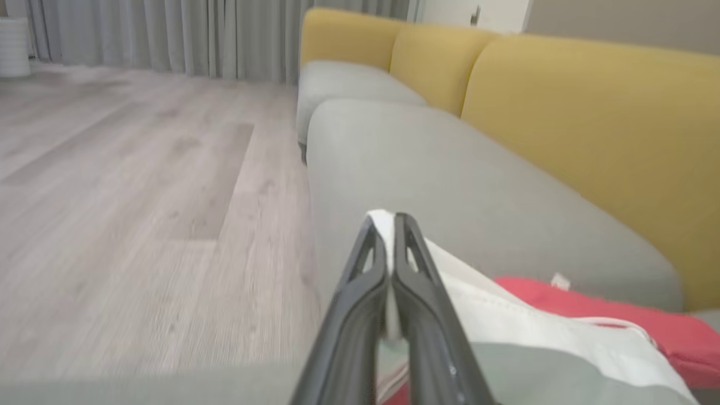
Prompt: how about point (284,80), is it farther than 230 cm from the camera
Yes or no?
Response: Yes.

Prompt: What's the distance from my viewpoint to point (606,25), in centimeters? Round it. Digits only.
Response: 115

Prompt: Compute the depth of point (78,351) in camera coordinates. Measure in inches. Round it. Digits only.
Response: 28

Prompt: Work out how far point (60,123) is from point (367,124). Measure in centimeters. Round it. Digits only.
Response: 158

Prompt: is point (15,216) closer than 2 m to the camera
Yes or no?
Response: Yes.

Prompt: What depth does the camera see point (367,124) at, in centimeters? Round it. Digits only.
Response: 102

